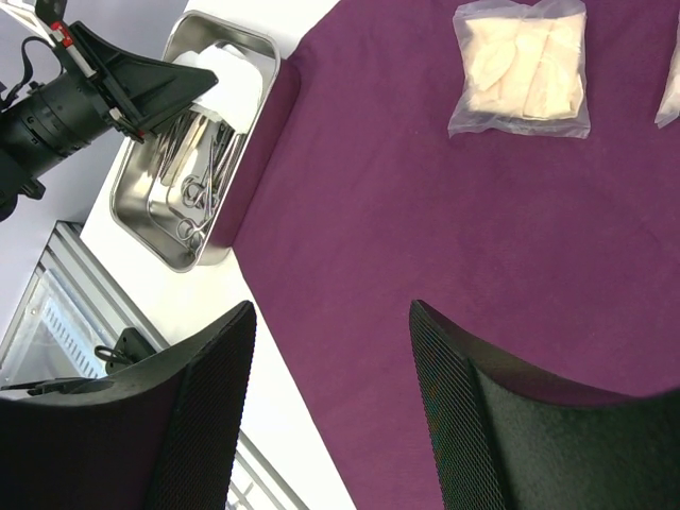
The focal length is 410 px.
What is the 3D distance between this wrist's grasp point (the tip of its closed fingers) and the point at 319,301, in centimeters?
23.5

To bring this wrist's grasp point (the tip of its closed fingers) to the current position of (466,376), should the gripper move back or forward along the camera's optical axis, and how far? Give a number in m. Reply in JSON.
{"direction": "back", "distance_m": 0.062}

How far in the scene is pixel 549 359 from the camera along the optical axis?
0.963 feet

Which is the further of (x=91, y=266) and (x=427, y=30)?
(x=91, y=266)

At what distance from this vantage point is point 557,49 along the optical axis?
0.273 m

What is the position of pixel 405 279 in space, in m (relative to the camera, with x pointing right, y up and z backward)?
(0.059, -0.022, -0.345)

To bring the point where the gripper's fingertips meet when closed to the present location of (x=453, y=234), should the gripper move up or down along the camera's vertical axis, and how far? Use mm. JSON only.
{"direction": "up", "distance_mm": 35}

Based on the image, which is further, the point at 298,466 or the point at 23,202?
the point at 23,202

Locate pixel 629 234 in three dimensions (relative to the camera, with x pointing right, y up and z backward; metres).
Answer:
(0.198, 0.013, -0.274)

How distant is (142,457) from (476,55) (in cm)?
32.2

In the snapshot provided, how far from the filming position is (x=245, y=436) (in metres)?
0.418

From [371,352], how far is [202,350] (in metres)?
0.275

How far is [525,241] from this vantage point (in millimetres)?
303

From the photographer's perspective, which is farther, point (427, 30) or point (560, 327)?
point (427, 30)

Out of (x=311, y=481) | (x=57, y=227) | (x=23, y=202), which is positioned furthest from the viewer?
(x=57, y=227)

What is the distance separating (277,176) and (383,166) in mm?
110

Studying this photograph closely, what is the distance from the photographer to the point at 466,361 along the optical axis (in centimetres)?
8.9

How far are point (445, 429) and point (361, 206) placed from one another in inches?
10.80

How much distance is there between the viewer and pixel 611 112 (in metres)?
0.280

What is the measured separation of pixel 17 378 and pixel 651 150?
2.640 ft

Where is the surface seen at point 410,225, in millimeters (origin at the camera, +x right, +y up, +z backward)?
(63, 23, -344)

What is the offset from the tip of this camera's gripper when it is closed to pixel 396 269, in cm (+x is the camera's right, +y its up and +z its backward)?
(5.3, 0.7, -19.9)

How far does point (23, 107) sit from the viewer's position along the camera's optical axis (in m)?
0.342

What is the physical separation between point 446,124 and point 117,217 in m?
0.359

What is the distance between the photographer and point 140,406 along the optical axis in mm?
65

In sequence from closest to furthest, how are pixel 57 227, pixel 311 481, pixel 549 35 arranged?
pixel 549 35 < pixel 311 481 < pixel 57 227

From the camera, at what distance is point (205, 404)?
0.095 meters
